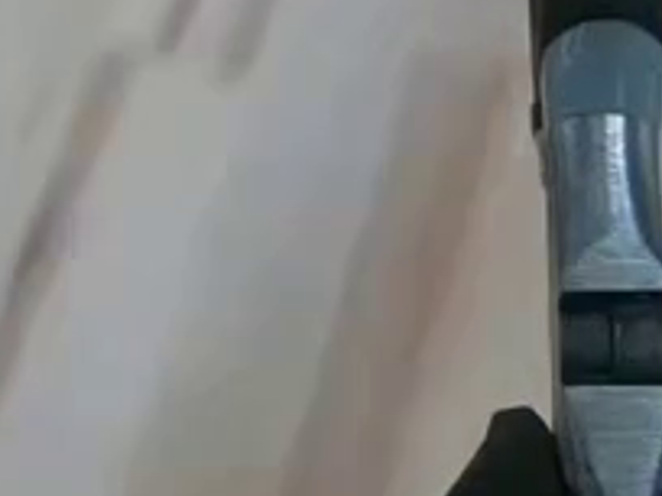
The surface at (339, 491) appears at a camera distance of 0.305 metres.
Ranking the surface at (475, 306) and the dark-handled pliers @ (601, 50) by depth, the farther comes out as the surface at (475, 306).
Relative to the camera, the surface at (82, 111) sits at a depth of 0.321 metres.
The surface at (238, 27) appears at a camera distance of 0.332 metres.
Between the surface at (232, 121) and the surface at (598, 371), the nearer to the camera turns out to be the surface at (598, 371).
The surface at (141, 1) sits 0.330 metres from the camera.
